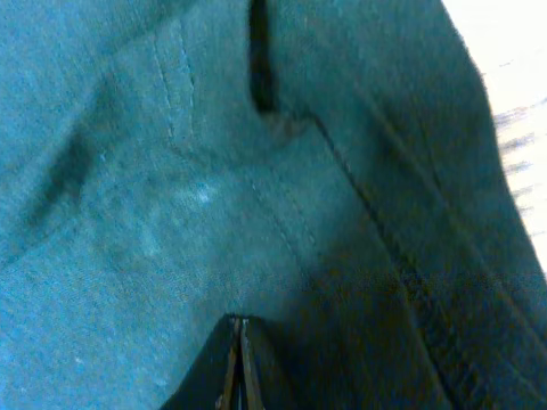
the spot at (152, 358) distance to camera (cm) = 9.6
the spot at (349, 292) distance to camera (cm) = 8.8
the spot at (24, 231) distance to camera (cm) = 9.7
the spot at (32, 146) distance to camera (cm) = 9.5
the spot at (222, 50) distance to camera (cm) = 8.4
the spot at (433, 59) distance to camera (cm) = 8.3
